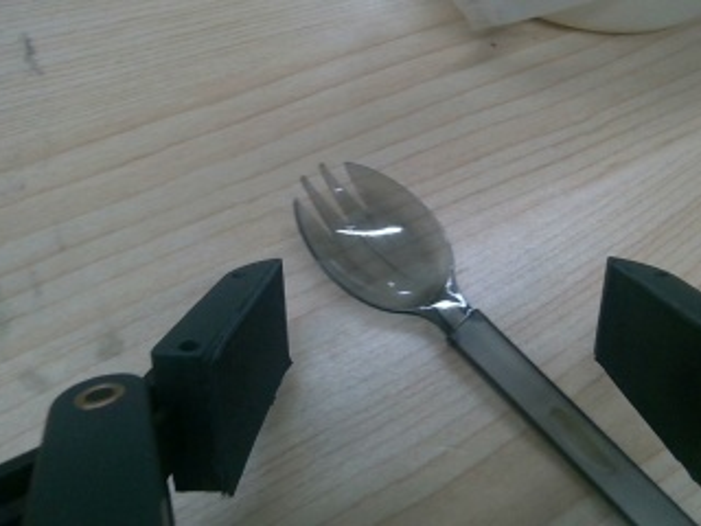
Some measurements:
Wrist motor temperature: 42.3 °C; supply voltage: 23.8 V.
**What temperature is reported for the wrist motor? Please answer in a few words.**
42.3 °C

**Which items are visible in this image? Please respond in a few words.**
A spork, gripper jaws, a wooden surface and a partial pale object.

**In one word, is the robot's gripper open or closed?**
Open

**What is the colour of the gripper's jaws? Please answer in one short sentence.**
The gripper's jaws are black.

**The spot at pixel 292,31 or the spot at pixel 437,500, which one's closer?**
the spot at pixel 437,500

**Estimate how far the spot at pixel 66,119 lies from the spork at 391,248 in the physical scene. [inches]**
4.1 inches

